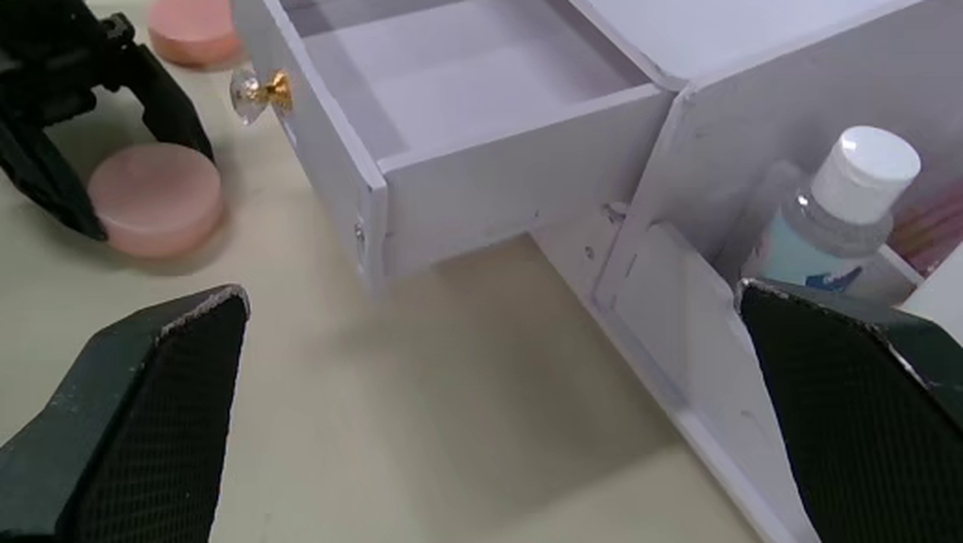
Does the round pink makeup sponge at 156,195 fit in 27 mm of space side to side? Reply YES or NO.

NO

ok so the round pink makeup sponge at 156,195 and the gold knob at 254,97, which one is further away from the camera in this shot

the round pink makeup sponge

